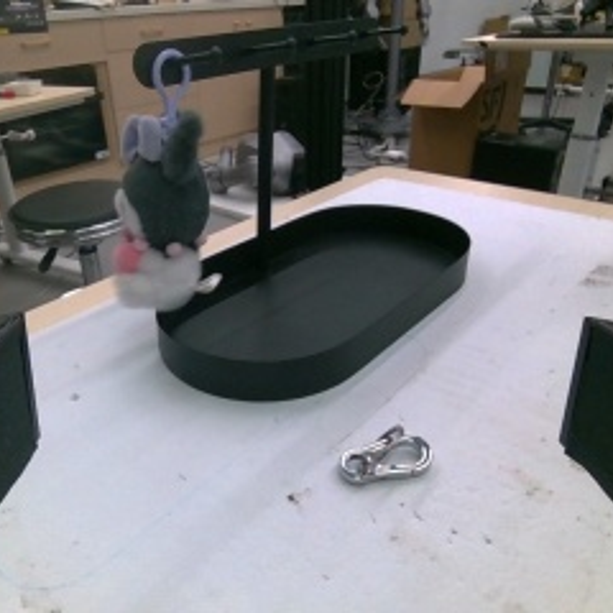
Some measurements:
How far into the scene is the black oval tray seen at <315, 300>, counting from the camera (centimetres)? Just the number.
44.0
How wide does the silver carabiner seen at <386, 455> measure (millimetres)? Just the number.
23
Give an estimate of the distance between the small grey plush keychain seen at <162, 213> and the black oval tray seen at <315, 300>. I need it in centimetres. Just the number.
15.4
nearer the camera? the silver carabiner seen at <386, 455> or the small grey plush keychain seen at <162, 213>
silver carabiner
